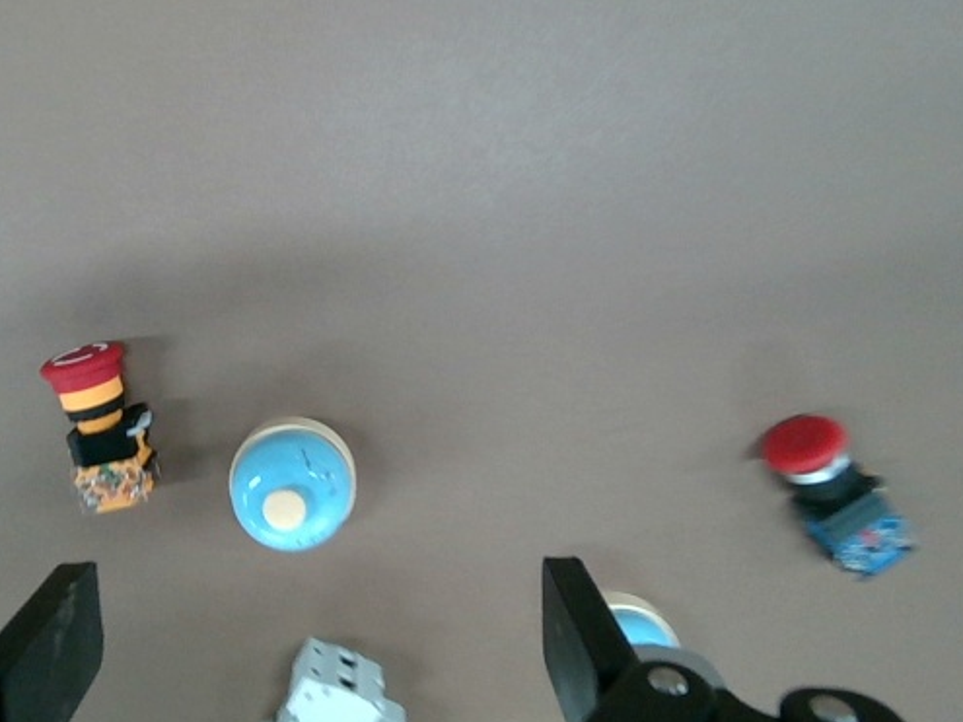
Tell the distance of the fingers tips to the red-capped push button at x=804, y=442. Reply in plain English.
=> 30.2 cm, roughly.
